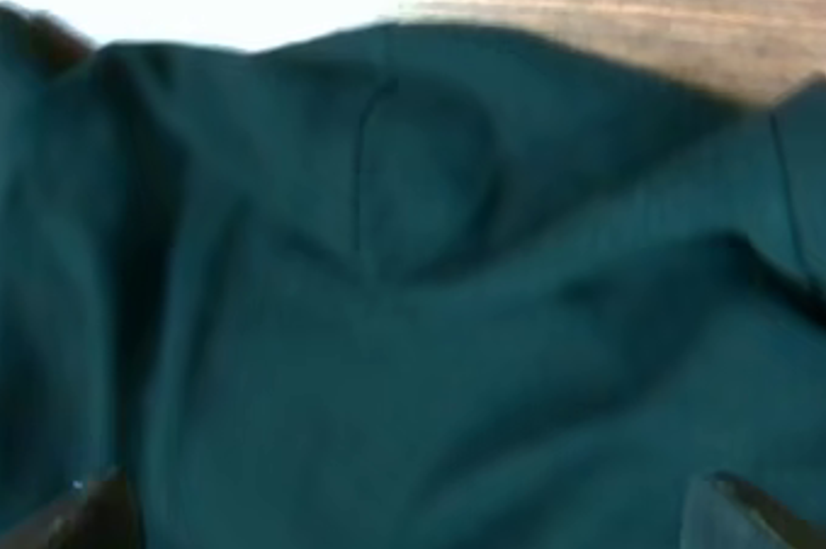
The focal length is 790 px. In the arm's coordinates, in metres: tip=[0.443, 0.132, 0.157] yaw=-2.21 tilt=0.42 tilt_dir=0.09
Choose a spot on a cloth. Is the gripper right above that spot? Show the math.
Cloth: pixel (414, 280)
Going straight down, the gripper lands at: (576, 272)
Gap right in the image ≈ -0.054 m
Gap up in the image ≈ -0.006 m
Image right, in the arm's axes = (cos(yaw), sin(yaw)) = (cos(-2.21), sin(-2.21)) = (-0.597, -0.803)
Image up, in the arm's axes = (-sin(yaw), cos(yaw)) = (0.803, -0.597)
Move = gap right × image right + gap up × image up = -0.054 × (-0.597, -0.803) + (-0.006) × (0.803, -0.597) = (0.027, 0.047) m
New position = tip + move = (0.443, 0.132) + (0.027, 0.047) = (0.470, 0.179) m
Length of the move = √(0.027² + 0.047²) = 0.054 m
Lined up (within 0.02 m)? 0.054 ≥ 0.02, so no
